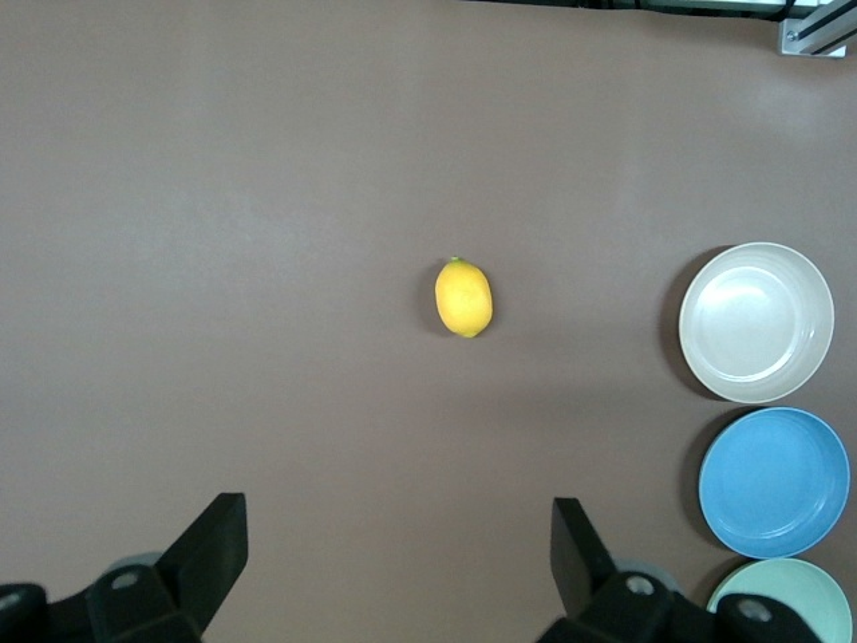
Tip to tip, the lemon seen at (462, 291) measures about 86 millimetres.
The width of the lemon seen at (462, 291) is 60 millimetres.
